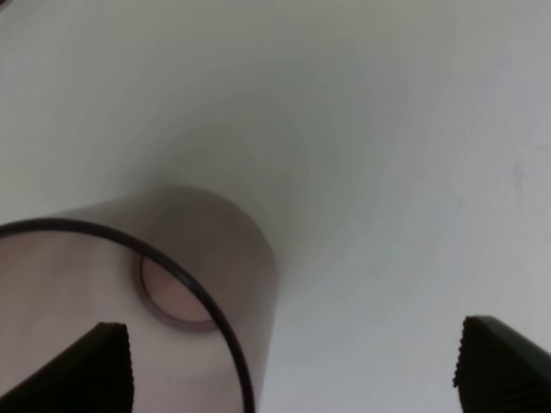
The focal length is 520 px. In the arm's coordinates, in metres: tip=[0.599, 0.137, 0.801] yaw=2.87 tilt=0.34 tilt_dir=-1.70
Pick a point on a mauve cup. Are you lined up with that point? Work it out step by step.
Mauve cup: at (188, 324)
Where the gripper would land: (298, 276)
Offset right in the image ≈ -0.041 m
Offset up in the image ≈ -0.019 m
Image right, in the arm's axes = (cos(yaw), sin(yaw)) = (cos(2.87), sin(2.87)) = (-0.963, 0.268)
Image up, in the arm's axes = (-sin(yaw), cos(yaw)) = (-0.268, -0.963)
Move = offset right · image right + offset up · image up = -0.041 · (-0.963, 0.268) + (-0.019) · (-0.268, -0.963) = (0.045, 0.007) m
Target = tip + move = (0.599, 0.137) + (0.045, 0.007) = (0.644, 0.144) m
Distance to move = √(0.045² + 0.007²) = 0.046 m
Lined up (within 0.02 m)? 0.046 ≥ 0.02, so no
